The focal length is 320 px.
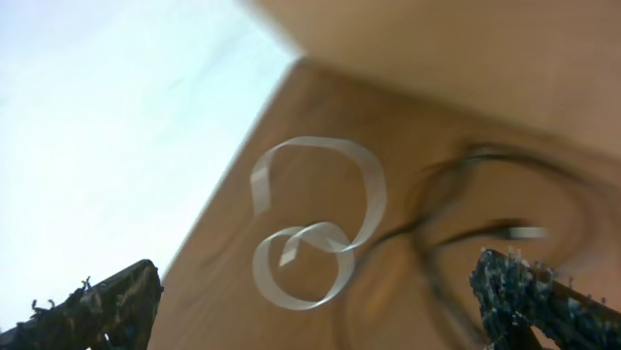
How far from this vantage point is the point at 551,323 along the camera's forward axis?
0.204 feet

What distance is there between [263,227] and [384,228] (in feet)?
0.639

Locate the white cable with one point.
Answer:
(320,238)

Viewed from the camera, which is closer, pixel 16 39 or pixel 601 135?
pixel 601 135

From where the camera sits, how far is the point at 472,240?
33.0 centimetres

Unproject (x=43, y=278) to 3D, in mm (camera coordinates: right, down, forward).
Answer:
(-378, 150, 446)

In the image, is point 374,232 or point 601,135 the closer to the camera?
point 601,135

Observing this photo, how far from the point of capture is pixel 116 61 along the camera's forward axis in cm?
39.7

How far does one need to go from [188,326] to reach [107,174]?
27.1cm

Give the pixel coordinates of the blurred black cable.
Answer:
[427,216]

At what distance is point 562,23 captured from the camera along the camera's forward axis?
7.62 inches

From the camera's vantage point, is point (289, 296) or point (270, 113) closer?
point (289, 296)

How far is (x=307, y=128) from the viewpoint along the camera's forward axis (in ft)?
1.664

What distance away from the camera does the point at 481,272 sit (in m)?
0.085

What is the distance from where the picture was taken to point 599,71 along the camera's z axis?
0.693 feet

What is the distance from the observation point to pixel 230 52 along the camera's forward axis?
0.489m

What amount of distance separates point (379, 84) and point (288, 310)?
1.116 ft

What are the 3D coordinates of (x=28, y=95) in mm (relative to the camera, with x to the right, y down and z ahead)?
(-317, -88, 355)

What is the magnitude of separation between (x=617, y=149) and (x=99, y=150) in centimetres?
57.9
